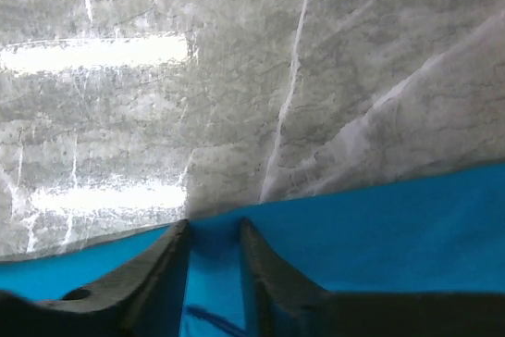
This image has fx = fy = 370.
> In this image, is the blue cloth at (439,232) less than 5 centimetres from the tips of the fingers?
no
